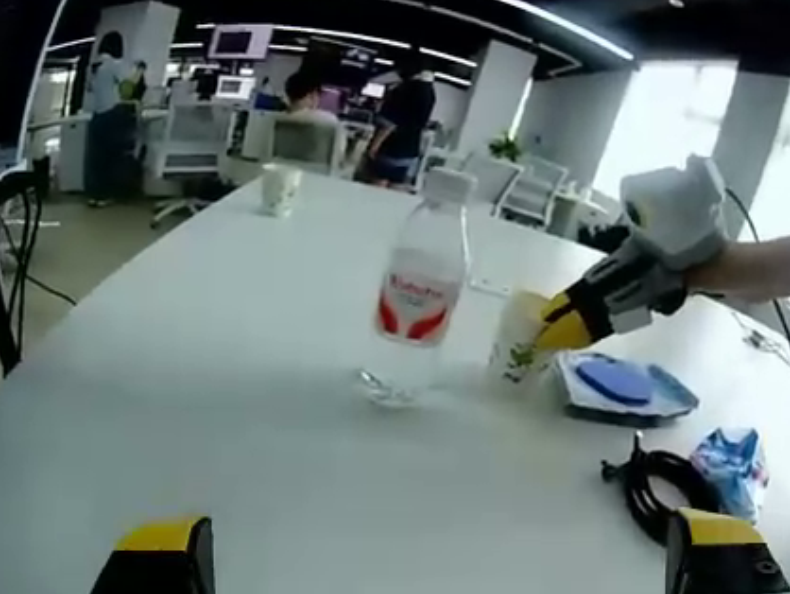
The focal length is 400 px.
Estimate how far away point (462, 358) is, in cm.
39.8
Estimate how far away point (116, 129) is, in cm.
203.3
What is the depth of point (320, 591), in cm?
17.0
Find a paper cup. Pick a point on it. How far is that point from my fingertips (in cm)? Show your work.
Where the fingertips would meet: pixel (419, 504), depth ≈ 12.4 cm
Paper cup: pixel (516, 358), depth ≈ 34.9 cm
Forward = object depth - fingertip depth = 34.9 - 12.4 = 22.5 cm
Right of the fingertips ≈ 8.2 cm
Down from the fingertips ≈ -4.3 cm
Straight-line distance = sqrt(forward^2 + right^2 + down^2) = sqrt(22.5^2 + 8.2^2 + (-4.3)^2) = 24.3 cm
